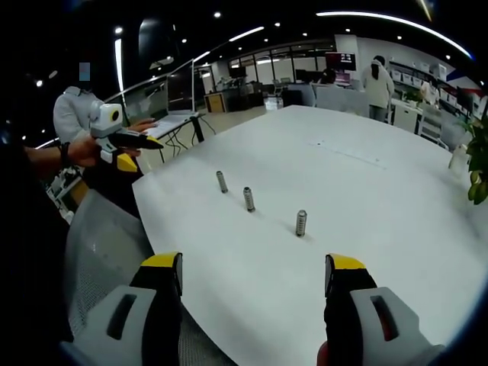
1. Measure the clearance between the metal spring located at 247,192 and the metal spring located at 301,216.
roughly 9.8 centimetres
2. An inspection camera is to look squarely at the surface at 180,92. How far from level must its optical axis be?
roughly 12 degrees
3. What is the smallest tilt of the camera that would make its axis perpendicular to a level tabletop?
roughly 54 degrees
